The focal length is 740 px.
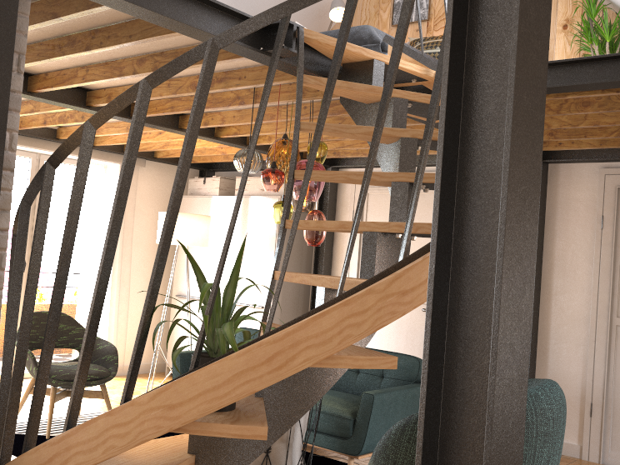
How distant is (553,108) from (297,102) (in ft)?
6.06

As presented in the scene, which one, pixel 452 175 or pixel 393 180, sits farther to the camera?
pixel 393 180

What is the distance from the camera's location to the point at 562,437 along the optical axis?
3.08m

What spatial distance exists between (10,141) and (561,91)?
8.70ft

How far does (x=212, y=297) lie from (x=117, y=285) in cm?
583

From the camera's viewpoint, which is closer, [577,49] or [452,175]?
[452,175]

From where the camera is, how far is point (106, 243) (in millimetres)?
2391

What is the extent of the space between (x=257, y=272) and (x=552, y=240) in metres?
2.87

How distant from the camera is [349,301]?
2.27 m

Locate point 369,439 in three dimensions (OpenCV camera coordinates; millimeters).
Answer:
(380, 1319, 4710)

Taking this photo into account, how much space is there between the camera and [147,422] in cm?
224

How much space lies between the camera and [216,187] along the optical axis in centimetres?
792

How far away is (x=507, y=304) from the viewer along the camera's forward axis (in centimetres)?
122

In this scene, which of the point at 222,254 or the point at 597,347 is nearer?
the point at 222,254

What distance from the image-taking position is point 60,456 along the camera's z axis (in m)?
2.34

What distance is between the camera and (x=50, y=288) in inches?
298

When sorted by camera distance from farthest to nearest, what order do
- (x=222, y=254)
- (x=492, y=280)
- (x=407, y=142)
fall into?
(x=407, y=142) → (x=222, y=254) → (x=492, y=280)

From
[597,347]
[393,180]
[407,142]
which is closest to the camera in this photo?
[393,180]

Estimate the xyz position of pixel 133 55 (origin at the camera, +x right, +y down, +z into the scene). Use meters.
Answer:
(-1.02, -1.03, 4.28)

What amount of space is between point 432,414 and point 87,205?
6.79 m

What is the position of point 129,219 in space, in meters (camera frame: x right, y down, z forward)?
(-1.94, -0.14, 7.96)

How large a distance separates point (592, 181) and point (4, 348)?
185 inches

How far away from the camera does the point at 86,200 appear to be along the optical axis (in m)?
7.86
